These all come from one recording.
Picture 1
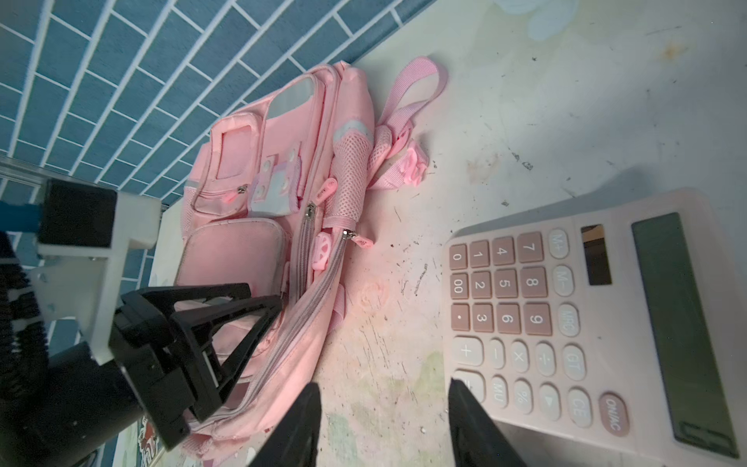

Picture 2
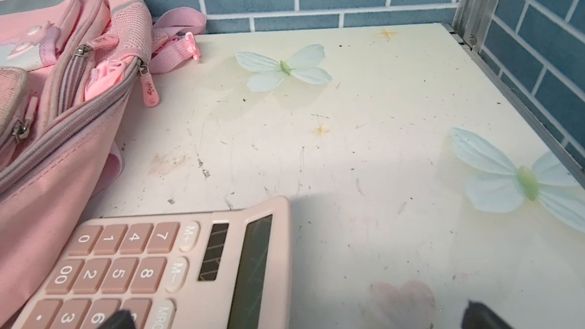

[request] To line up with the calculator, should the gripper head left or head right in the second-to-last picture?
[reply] right
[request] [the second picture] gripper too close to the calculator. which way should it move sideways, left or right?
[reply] right
